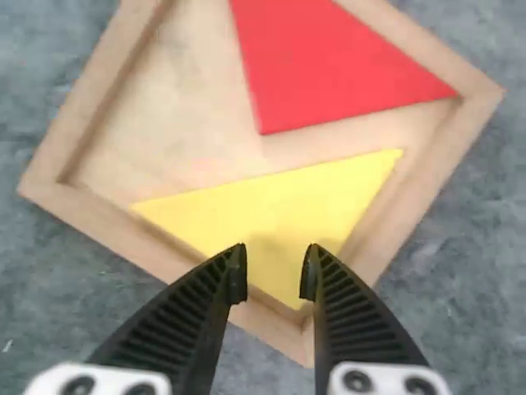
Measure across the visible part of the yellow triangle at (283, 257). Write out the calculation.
Physical span: about 5.2 cm
Edge pixels: (266, 175), (294, 310)
Apparent span = sqrt((294 - 266)^2 + (310 - 175)^2) = 138 px
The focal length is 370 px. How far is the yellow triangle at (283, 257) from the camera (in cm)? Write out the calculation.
Depth = focal length * physical span / apparent span = 370 * 5.2 / 138 = 13.9 cm
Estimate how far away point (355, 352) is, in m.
0.08
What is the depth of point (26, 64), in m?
0.13
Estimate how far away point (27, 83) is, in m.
0.13
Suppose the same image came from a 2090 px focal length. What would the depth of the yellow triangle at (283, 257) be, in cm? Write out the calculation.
Depth = focal length * physical span / apparent span = 2090 * 5.2 / 138 = 78.8 cm
